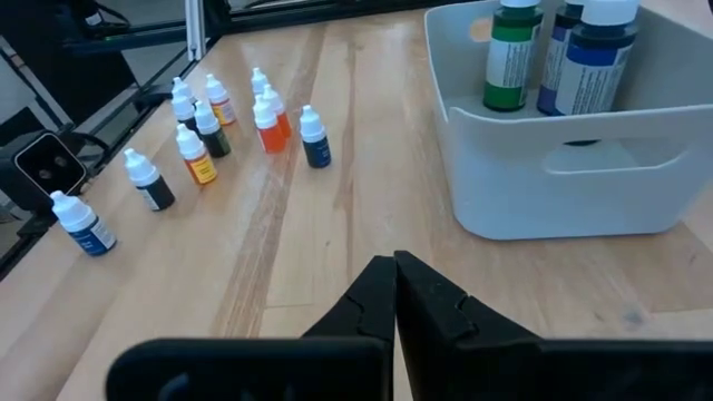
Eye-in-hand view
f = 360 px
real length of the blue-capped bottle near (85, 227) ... 5 cm.
